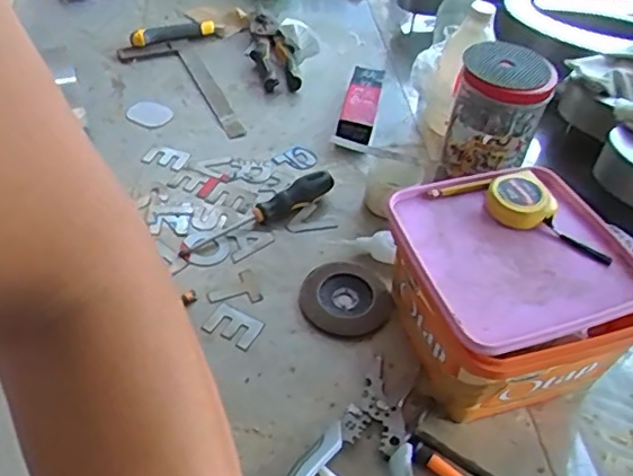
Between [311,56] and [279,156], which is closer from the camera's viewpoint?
[279,156]

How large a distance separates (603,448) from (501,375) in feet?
0.569

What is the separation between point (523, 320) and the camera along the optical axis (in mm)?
519

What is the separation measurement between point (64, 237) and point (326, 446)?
388 mm

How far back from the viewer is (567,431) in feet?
1.961

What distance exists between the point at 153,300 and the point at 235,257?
1.536 ft

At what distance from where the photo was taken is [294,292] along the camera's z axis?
0.669m

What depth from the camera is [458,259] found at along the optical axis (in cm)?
56.1

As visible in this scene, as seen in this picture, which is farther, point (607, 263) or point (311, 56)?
point (311, 56)

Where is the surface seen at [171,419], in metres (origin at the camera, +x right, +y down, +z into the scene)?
(-0.054, 0.068, 0.236)

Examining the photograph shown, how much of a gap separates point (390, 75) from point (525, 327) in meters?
0.537

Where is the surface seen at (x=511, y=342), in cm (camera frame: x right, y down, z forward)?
(15.5, 8.3, 50.0)

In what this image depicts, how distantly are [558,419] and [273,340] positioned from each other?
0.288 m

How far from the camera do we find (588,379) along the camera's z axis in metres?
0.605

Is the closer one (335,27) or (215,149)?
(215,149)

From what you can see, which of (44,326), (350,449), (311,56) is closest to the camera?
(44,326)

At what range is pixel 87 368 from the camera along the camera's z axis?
8.78 inches

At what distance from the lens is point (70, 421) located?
23.1 centimetres

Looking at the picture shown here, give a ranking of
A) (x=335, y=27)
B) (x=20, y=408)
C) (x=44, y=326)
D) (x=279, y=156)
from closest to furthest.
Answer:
(x=44, y=326), (x=20, y=408), (x=279, y=156), (x=335, y=27)

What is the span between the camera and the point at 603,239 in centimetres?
58.6

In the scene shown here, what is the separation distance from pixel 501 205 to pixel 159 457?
0.448 meters

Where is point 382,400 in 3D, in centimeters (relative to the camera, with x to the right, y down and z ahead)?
(6.1, 15.0, 58.2)

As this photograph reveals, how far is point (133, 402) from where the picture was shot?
9.03 inches
